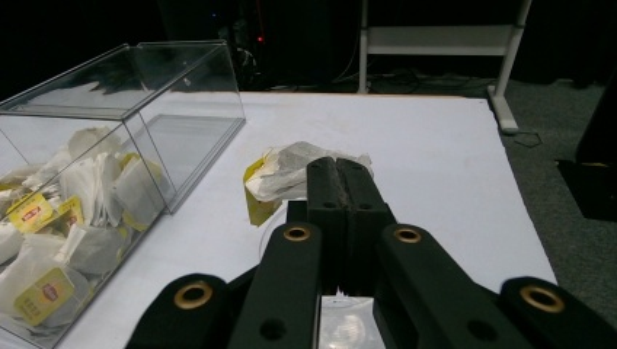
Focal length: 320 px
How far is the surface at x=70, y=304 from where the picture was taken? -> around 23 cm
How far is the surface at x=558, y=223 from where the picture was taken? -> around 107 cm
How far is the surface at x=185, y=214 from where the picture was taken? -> around 31 cm
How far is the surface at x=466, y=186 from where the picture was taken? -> around 31 cm
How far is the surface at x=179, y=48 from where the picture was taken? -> around 39 cm
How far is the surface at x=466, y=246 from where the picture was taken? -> around 26 cm
